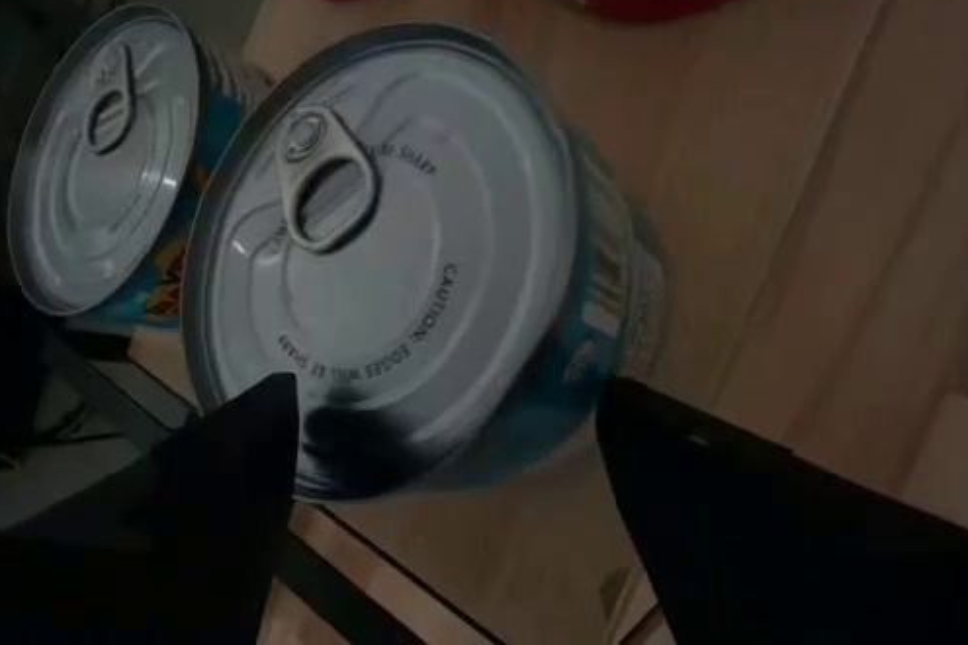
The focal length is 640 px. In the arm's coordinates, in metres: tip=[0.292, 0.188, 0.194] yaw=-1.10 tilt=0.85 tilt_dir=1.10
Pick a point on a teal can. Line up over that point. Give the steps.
Teal can: at (397, 262)
Spot straight below the gripper: (459, 409)
Gap right in the image ~ -0.001 m
Gap up in the image ~ 0.022 m
Image right, in the arm's axes = (cos(yaw), sin(yaw)) = (cos(-1.10), sin(-1.10)) = (0.454, -0.891)
Image up, in the arm's axes = (-sin(yaw), cos(yaw)) = (0.891, 0.454)
Move = gap right * image right + gap up * image up = -0.001 * (0.454, -0.891) + 0.022 * (0.891, 0.454) = (0.019, 0.011) m
Goal = tip + move = (0.292, 0.188) + (0.019, 0.011) = (0.311, 0.199) m
Length of the move = sqrt(0.019**2 + 0.011**2) = 0.022 m
Lined up before the move (within 0.02 m)? 0.022 >= 0.02, so no
